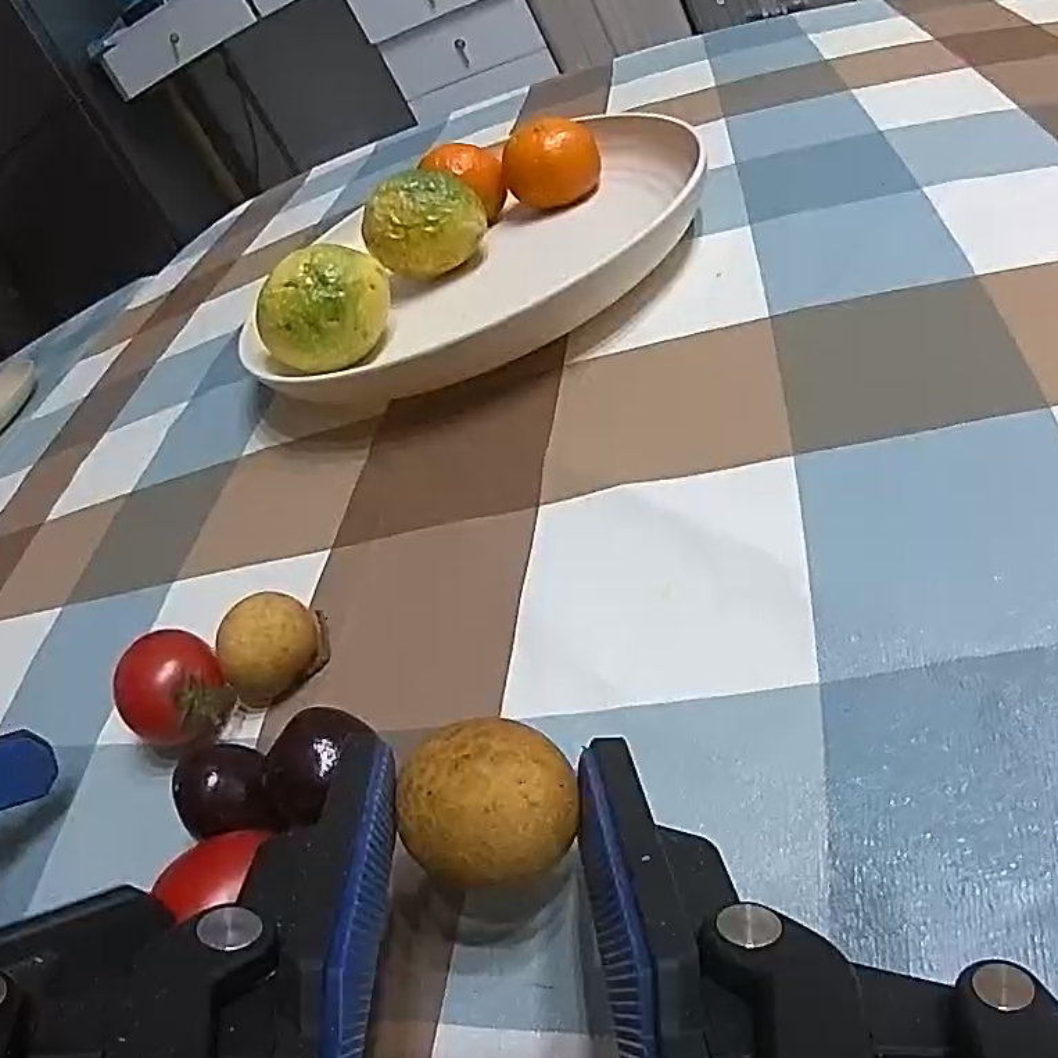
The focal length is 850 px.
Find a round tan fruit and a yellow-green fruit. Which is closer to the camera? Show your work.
Round tan fruit: pixel (484, 792), depth ≈ 12.0 cm
Yellow-green fruit: pixel (322, 304), depth ≈ 29.1 cm
Compare the depths: 12.0 < 29.1
Closer to the camera: round tan fruit
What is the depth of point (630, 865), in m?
0.094
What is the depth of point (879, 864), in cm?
12.2
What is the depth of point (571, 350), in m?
0.268
